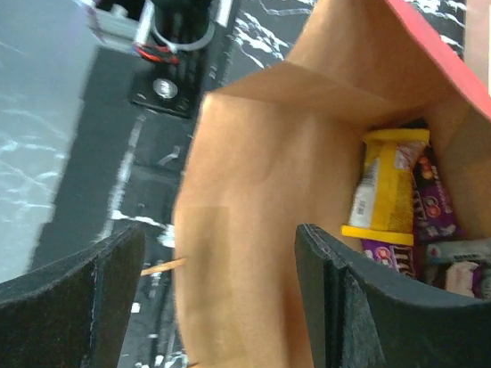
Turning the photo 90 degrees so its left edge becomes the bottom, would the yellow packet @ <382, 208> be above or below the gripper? above
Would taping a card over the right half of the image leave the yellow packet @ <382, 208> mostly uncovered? no
